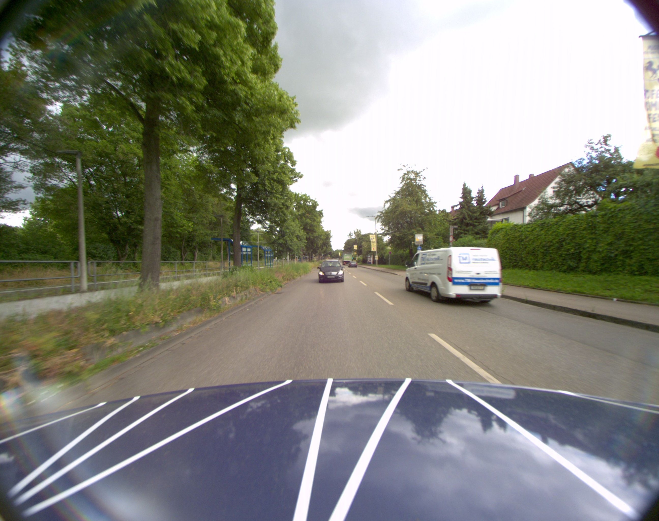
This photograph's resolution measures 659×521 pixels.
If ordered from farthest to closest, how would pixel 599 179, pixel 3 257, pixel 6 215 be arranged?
pixel 3 257, pixel 6 215, pixel 599 179

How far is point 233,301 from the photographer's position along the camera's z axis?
26.6 ft

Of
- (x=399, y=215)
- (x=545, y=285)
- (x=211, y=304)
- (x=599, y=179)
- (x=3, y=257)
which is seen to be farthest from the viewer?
(x=399, y=215)

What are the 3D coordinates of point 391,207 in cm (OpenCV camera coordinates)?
(773, -699, 2935)

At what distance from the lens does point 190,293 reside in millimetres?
6177

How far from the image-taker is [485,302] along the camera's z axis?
21.0ft

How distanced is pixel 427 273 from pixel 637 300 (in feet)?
20.4

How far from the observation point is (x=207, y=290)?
7552 mm

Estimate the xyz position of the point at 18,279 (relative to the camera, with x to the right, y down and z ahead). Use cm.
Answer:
(-1841, 94, 1364)

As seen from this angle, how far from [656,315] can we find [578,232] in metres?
6.11

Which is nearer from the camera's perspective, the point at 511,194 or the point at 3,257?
the point at 3,257

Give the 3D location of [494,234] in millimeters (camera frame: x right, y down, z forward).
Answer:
(12692, -2231, 17894)

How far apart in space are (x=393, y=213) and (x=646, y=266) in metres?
22.0

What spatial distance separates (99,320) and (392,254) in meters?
49.6

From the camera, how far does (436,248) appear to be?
94.4 ft

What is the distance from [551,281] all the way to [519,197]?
82.7 feet

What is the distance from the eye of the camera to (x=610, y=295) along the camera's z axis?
27.0 feet

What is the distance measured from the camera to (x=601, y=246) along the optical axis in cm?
985

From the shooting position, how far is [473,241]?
23356 millimetres

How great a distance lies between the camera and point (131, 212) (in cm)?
2053

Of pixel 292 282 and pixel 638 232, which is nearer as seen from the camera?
pixel 638 232

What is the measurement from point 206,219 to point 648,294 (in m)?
39.2

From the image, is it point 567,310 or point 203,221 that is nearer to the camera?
point 567,310
